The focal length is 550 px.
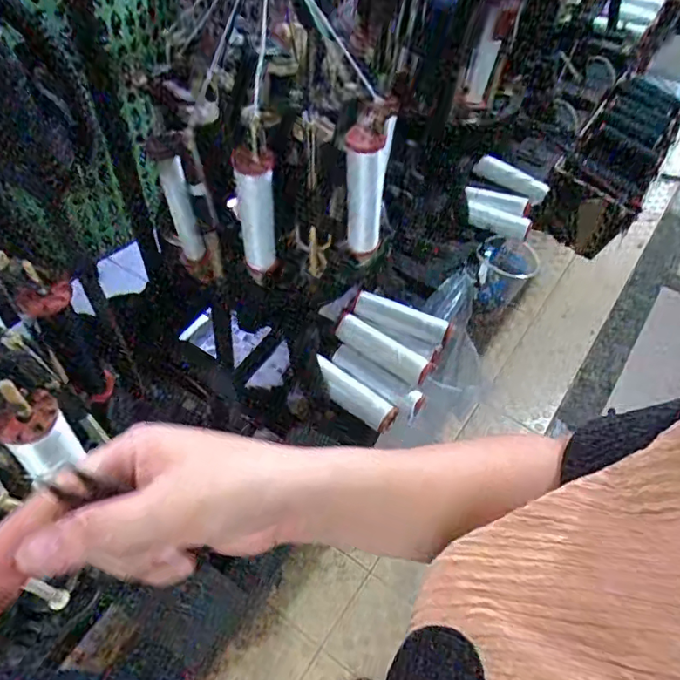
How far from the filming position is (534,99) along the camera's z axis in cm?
93.2

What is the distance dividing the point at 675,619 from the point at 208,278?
57.0 centimetres

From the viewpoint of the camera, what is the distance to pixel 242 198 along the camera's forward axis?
55.7cm

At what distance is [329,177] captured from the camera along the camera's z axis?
1.906 feet

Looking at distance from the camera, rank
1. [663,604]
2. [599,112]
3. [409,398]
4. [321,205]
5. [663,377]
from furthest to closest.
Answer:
[663,377] > [599,112] > [409,398] > [321,205] > [663,604]

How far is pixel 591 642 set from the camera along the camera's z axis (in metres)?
0.20

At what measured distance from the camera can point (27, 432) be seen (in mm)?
355

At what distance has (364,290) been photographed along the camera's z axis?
823 millimetres

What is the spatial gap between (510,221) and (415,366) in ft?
1.16

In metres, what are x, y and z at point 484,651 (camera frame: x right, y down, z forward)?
(0.059, 0.128, 0.225)

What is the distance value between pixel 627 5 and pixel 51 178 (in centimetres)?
116.1

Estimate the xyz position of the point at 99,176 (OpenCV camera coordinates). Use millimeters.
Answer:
(-252, -171, 574)

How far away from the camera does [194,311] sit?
703 mm

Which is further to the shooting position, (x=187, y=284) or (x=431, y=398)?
(x=431, y=398)

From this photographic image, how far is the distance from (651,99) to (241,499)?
1234mm

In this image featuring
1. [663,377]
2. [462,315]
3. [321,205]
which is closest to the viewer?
[321,205]

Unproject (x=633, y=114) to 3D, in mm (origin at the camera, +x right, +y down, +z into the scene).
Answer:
(592, -455, 1105)

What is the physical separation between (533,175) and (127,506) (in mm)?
975

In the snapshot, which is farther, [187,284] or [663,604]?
[187,284]

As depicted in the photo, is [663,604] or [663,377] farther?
[663,377]

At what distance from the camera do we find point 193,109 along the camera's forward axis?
0.55 meters

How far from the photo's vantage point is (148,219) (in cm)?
60.5

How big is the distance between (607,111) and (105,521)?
1201mm
